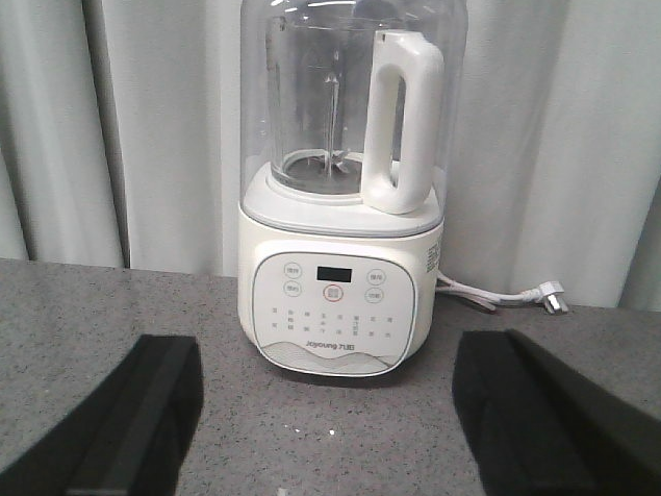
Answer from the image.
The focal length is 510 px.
1. Depth of pixel <472, 283> from the viewer (centimetres)? Roughly is fine. Answer in JSON.
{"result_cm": 66}
2. Pixel <351, 410> is how far from the camera (centimetres)? Roughly is fine. Answer in JSON.
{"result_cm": 48}
3. whats closer to the camera pixel <583, 32> or pixel <118, 398>
Answer in JSON.
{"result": "pixel <118, 398>"}
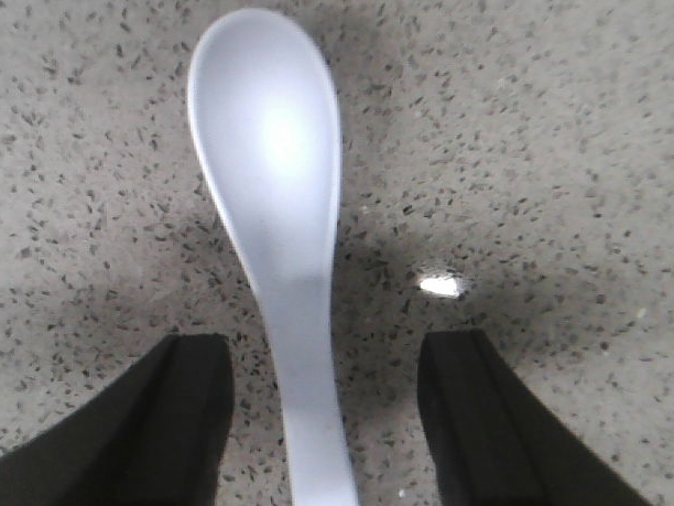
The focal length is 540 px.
4. Depth of pixel <484, 412> from the viewer (centimetres)? Roughly is fine. Answer in JSON.
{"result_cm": 9}
5. Pixel <486, 116> is how far from the camera (centimetres)? Roughly is fine. Answer in JSON.
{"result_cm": 16}
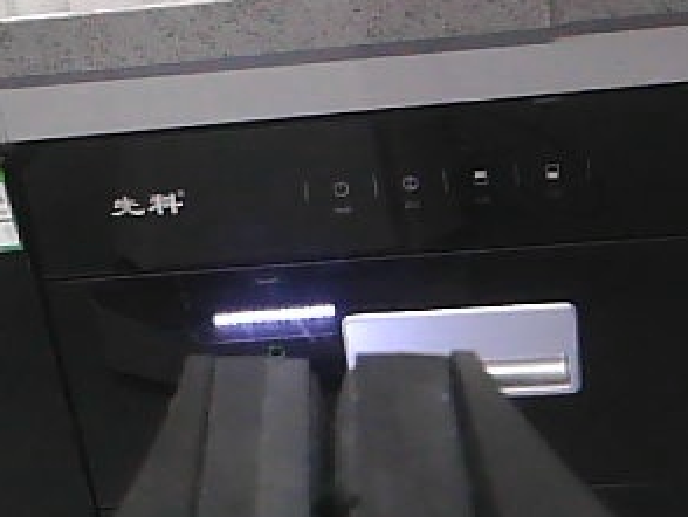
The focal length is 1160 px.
6. Depth of pixel <494, 150> from the viewer (centimetres)? Roughly is fine. Answer in JSON.
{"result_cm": 77}
7. Pixel <169, 307> is how far from the camera (centimetres)? Roughly is fine. Answer in JSON.
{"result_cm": 84}
